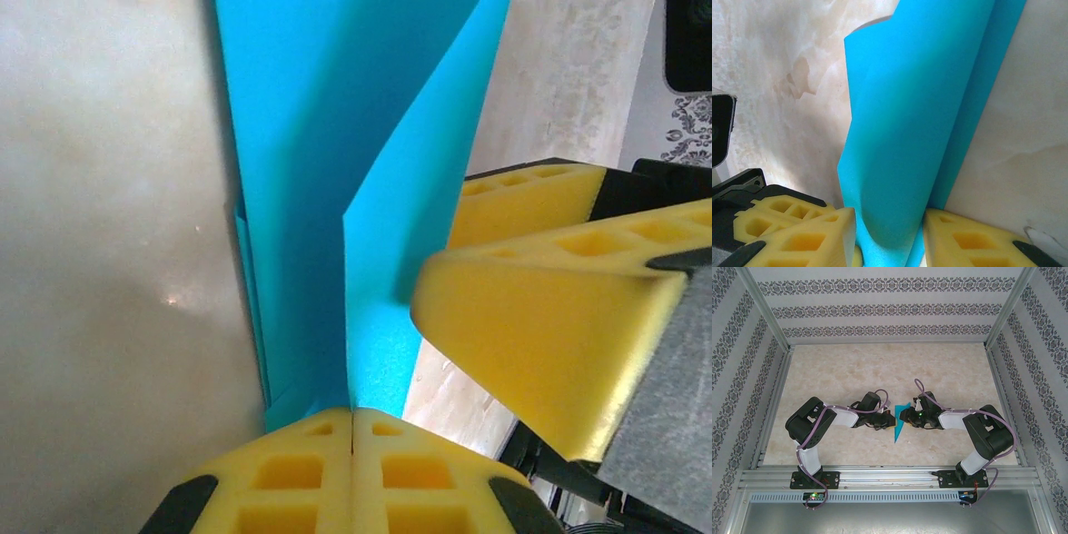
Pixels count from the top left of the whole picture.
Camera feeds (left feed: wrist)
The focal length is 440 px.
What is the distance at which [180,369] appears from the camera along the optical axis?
0.239 feet

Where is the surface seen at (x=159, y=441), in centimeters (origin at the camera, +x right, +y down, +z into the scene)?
(-3.2, 2.9, 7.3)

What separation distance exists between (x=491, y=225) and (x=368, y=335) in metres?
0.049

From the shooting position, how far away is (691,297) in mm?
60

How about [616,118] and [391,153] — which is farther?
[616,118]

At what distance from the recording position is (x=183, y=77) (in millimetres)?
61

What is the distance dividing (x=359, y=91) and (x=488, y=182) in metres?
0.064

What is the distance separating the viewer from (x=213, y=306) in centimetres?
7.6

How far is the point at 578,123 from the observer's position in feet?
0.901

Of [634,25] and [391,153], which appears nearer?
[391,153]

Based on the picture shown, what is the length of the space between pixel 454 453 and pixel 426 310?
2.5 cm

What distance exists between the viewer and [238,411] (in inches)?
3.41

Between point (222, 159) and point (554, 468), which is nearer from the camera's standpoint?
point (222, 159)

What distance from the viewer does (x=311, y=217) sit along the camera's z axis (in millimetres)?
81

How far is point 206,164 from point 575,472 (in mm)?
380

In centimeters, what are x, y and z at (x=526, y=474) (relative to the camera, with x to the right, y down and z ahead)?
(14.9, 17.0, 36.3)

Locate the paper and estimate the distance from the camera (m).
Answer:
(322, 199), 0.081 m

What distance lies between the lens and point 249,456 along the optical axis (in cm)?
7.0
